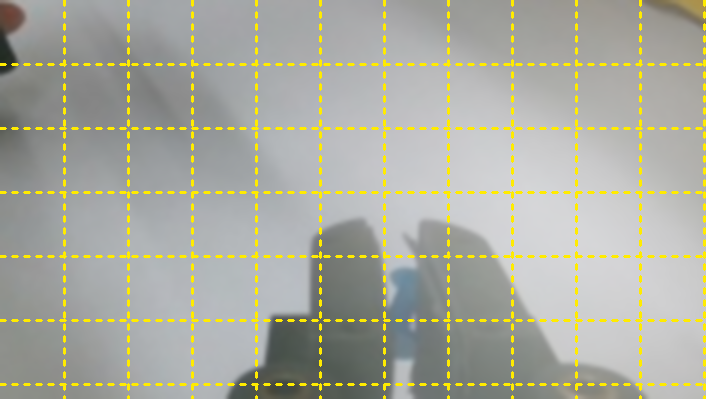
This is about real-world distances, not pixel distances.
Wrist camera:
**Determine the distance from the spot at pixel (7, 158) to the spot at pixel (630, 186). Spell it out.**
Twenty-three centimetres.

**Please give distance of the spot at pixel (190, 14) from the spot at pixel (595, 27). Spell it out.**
Seventeen centimetres.

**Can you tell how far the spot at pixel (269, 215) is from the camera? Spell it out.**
Twenty-three centimetres.

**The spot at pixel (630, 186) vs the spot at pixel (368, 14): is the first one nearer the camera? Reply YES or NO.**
YES.

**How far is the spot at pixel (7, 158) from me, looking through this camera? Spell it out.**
Twenty-seven centimetres.

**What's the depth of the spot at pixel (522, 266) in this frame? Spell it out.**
Twenty centimetres.

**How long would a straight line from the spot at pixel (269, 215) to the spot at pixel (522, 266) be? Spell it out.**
Eight centimetres.

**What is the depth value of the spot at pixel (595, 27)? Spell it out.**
Twenty-six centimetres.

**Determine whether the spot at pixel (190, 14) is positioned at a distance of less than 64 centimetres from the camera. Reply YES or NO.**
YES.

